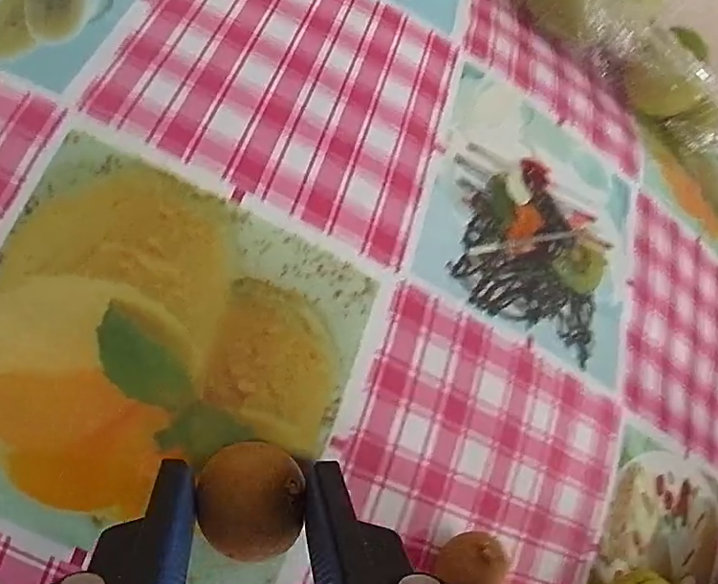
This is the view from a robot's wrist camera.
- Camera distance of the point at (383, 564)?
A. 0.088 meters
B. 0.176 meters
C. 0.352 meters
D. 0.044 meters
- A.
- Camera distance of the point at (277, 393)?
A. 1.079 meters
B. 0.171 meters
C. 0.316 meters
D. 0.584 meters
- B.
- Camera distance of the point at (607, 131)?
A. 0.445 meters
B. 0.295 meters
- B.
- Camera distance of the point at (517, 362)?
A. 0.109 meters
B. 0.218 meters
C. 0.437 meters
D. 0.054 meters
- B.
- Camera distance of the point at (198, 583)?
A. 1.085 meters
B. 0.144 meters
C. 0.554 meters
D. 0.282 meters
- B.
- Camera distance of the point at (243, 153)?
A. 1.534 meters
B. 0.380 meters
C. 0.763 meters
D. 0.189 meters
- D.
